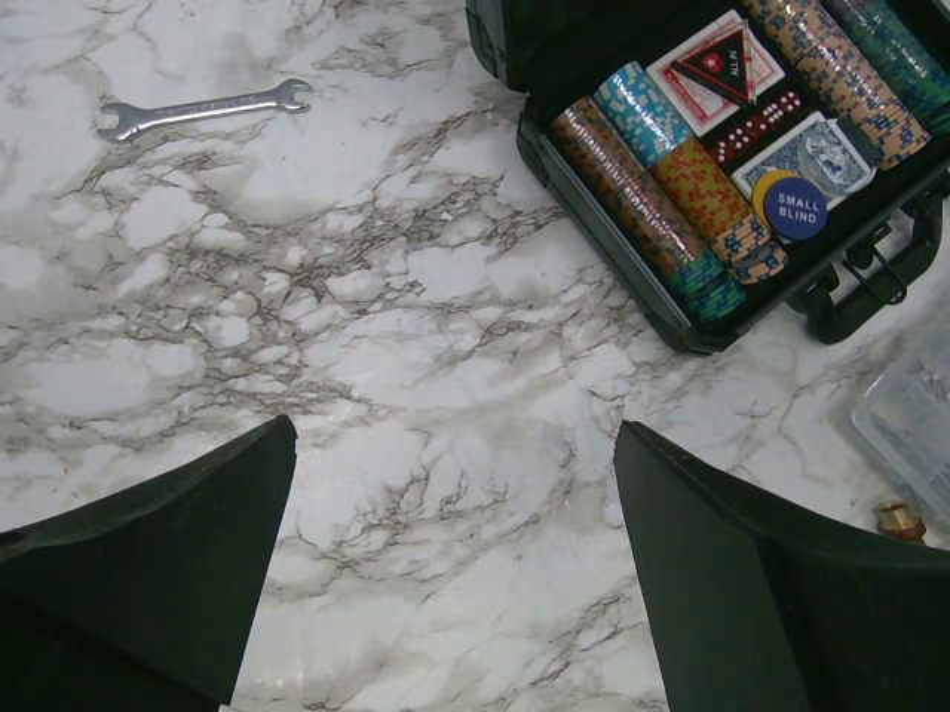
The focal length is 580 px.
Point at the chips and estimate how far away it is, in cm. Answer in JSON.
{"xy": [653, 200], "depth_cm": 39.3}
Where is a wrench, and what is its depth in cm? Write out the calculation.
Position in the image: (201, 111)
Edge pixels: (116, 123), (296, 99)
Apparent span = √((296 − 116)² + (123 − 99)²) = 182 px
Physical span ≈ 12.8 cm
Depth = focal length × physical span / apparent span = 580 × 12.8 / 182 = 40.8 cm
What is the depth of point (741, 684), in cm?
8.1
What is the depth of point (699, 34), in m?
0.43
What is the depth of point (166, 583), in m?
0.09
